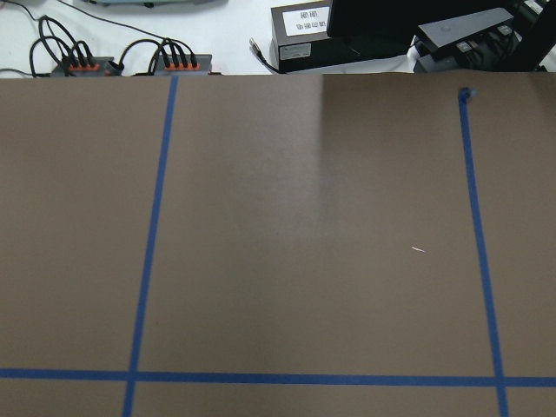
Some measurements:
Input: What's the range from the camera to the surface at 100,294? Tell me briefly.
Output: Around 47.5 centimeters.
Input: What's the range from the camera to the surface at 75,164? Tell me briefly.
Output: Around 53.3 centimeters.
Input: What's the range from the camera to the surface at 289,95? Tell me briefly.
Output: Around 55.6 centimeters.
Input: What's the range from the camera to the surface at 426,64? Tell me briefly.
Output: Around 64.7 centimeters.
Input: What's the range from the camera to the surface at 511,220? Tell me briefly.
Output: Around 48.5 centimeters.
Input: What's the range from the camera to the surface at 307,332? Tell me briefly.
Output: Around 45.2 centimeters.
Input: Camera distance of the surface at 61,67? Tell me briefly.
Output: 67.8 centimeters.
